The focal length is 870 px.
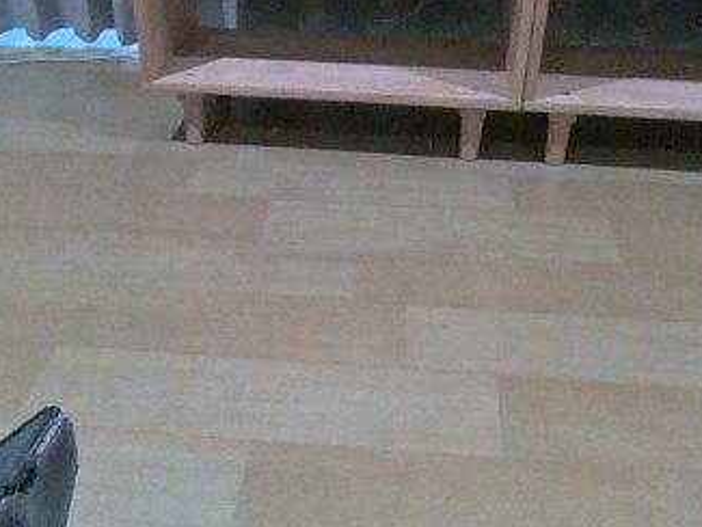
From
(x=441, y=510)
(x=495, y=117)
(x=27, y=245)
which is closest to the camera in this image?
(x=441, y=510)

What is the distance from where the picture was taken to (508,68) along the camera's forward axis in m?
1.356

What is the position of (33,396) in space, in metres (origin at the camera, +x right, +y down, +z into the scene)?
(-0.324, 0.136, 0.874)

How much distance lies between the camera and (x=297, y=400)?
2.896 feet

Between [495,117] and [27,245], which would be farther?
[495,117]

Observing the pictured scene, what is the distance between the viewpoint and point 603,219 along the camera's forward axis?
123.0cm

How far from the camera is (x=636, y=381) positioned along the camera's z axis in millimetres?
920

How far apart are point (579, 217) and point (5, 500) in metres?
1.204

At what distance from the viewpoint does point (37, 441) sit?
9.1 cm

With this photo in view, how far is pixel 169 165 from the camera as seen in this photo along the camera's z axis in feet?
4.429

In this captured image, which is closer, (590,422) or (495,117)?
(590,422)

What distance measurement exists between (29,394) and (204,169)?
548 millimetres

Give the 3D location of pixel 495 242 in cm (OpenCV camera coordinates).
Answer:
(19.4, -2.8, 116.1)

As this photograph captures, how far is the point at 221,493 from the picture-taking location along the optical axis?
0.774 meters

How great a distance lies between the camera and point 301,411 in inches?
34.14

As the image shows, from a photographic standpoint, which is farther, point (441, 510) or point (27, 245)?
point (27, 245)

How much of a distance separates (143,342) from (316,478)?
27.8 centimetres

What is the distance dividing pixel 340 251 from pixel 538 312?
10.59 inches

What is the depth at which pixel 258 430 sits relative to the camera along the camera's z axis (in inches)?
33.22

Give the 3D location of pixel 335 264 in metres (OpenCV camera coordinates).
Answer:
(-0.019, 0.001, 1.102)

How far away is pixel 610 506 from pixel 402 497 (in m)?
0.186

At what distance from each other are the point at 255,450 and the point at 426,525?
17.8 centimetres

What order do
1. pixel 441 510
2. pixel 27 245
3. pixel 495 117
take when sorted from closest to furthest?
pixel 441 510, pixel 27 245, pixel 495 117
